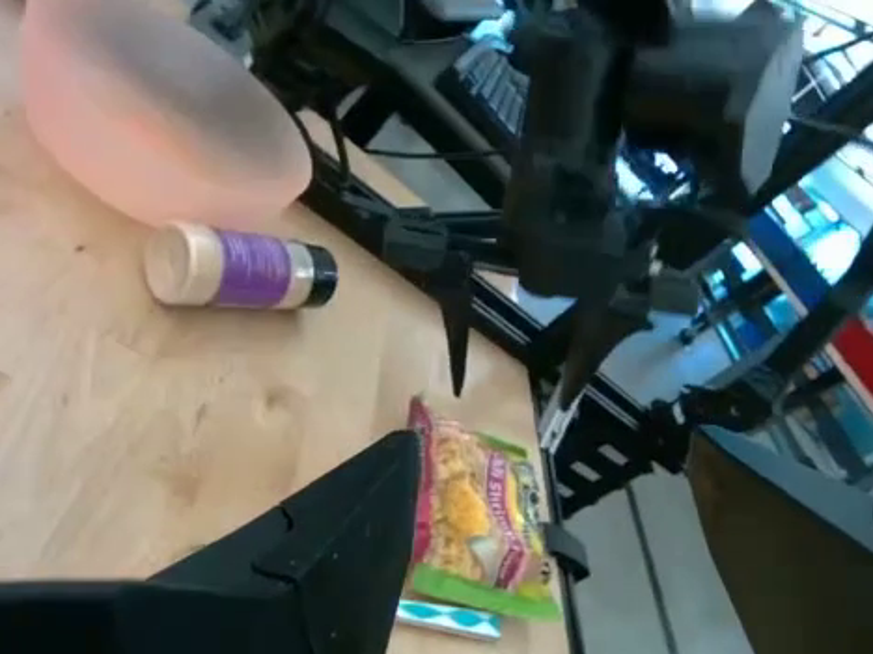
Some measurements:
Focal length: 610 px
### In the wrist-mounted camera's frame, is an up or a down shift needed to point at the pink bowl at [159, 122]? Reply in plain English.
Aiming the end effector at the pink bowl requires, in the camera image, a move up.

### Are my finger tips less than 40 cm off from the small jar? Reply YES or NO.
YES.

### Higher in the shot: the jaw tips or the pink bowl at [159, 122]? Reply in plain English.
The pink bowl at [159, 122] is higher in the shot.

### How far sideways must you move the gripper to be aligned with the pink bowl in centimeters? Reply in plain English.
The arm's lateral step to align the jaws with the pink bowl is 24.6 cm left.

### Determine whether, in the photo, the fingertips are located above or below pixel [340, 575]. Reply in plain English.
The fingertips appear above pixel [340, 575] in the photo.

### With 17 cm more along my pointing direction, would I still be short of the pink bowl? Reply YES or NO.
YES.

